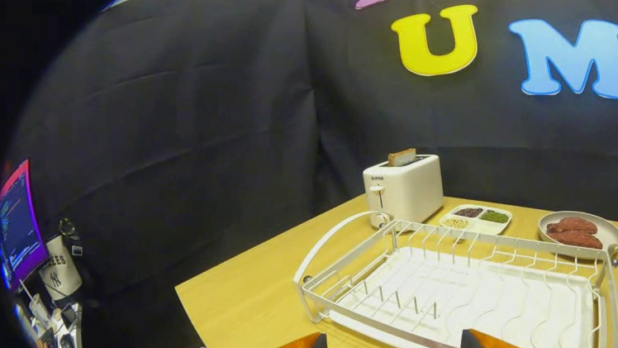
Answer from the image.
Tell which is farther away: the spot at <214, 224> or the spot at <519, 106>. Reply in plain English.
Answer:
When the spot at <214, 224> and the spot at <519, 106> are compared by camera distance, the farther is the spot at <214, 224>.
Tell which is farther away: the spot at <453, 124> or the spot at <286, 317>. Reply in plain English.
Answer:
When the spot at <453, 124> and the spot at <286, 317> are compared by camera distance, the farther is the spot at <453, 124>.
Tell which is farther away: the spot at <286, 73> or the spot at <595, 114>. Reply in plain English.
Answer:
When the spot at <286, 73> and the spot at <595, 114> are compared by camera distance, the farther is the spot at <286, 73>.
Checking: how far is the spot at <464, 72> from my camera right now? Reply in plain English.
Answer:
The spot at <464, 72> has a depth from the camera of 668 mm.
